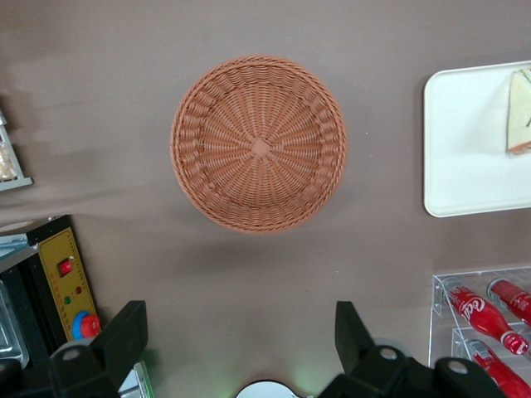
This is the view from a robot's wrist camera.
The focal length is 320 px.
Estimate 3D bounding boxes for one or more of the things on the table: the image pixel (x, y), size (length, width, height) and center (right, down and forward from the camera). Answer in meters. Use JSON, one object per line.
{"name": "round wicker basket", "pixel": [259, 143], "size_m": [0.284, 0.283, 0.055], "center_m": [-0.011, -0.090, 0.563]}

